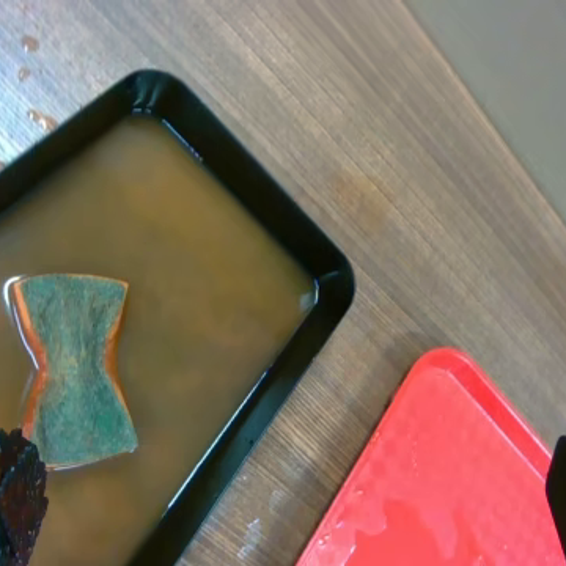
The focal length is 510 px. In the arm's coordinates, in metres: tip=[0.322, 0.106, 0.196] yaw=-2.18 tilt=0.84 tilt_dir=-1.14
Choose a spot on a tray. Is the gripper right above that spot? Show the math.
Tray: pixel (153, 96)
Where the gripper would land: (108, 430)
Error right in the picture ≈ 0.010 m
Error up in the picture ≈ 0.191 m
Picture right, in the arm's axes = (cos(yaw), sin(yaw)) = (cos(-2.18), sin(-2.18)) = (-0.572, -0.820)
Picture up, in the arm's axes = (-sin(yaw), cos(yaw)) = (0.820, -0.572)
Move = error right * picture right + error up * picture up = 0.010 * (-0.572, -0.820) + 0.191 * (0.820, -0.572) = (0.151, -0.117) m
New position = tip + move = (0.322, 0.106) + (0.151, -0.117) = (0.473, -0.011) m
Length of the move = sqrt(0.151^2 + (-0.117)^2) = 0.191 m
Lined up (within 0.02 m)? 0.191 >= 0.02, so no
